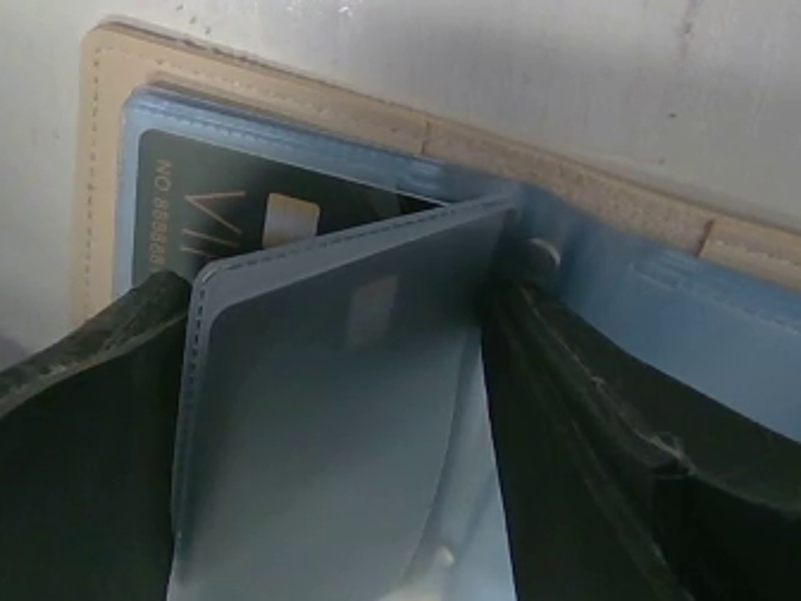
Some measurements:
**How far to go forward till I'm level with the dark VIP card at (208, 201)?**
0.6 in

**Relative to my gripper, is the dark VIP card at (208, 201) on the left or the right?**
Left

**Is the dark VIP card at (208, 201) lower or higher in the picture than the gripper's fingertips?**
Higher

